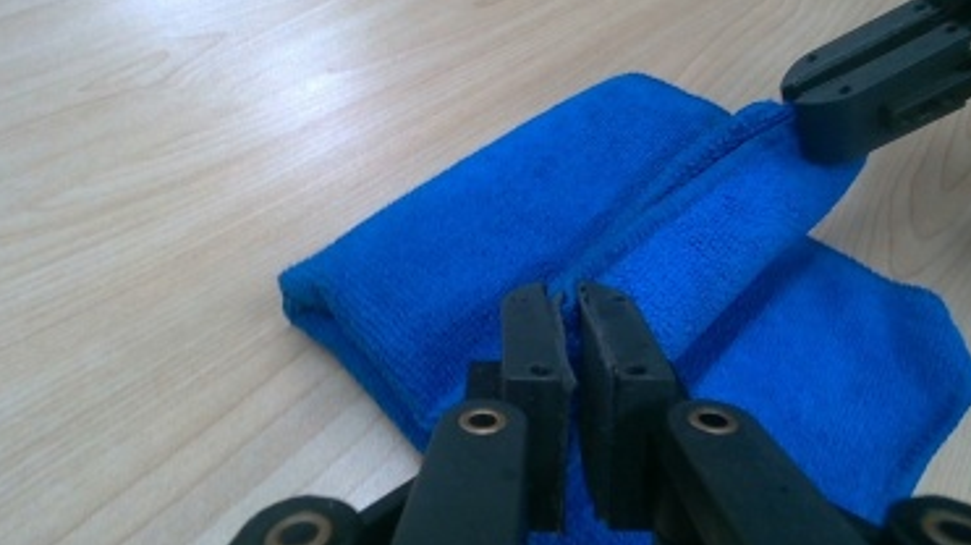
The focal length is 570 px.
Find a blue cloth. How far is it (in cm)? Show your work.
Position in the image: (647, 192)
Opposite edges: (349, 233), (954, 328)
Size in the image = √((954 − 349)² + (328 − 233)²) = 612 px
Actual size ≈ 19.1 cm
Distance from the camera = focal length × actual size ÷ size in the image = 570 × 19.1 ÷ 612 = 17.8 cm
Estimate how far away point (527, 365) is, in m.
0.082
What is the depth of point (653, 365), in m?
0.078
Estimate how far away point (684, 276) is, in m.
0.133
